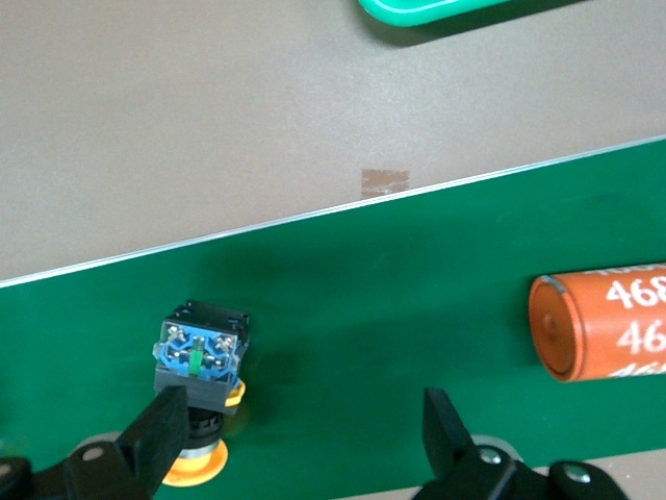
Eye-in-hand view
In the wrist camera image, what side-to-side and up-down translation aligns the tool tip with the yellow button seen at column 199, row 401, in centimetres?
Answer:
4.5cm left; 0.2cm down.
